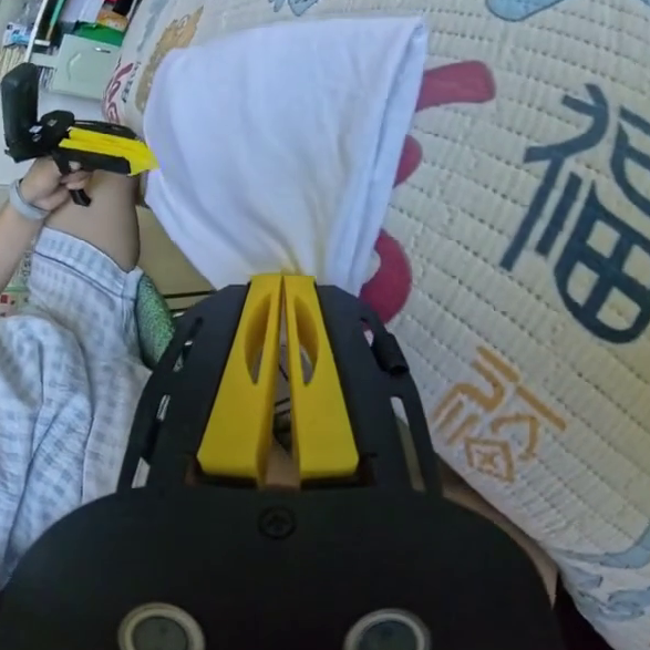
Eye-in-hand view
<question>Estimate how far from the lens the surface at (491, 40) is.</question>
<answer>3.7 inches</answer>
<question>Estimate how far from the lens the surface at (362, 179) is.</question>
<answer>5.5 inches</answer>
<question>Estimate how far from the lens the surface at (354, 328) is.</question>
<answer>3.8 inches</answer>
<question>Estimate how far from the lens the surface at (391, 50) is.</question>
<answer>4.5 inches</answer>
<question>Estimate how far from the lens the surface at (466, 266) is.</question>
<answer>5.1 inches</answer>
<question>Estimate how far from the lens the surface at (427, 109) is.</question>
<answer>4.9 inches</answer>
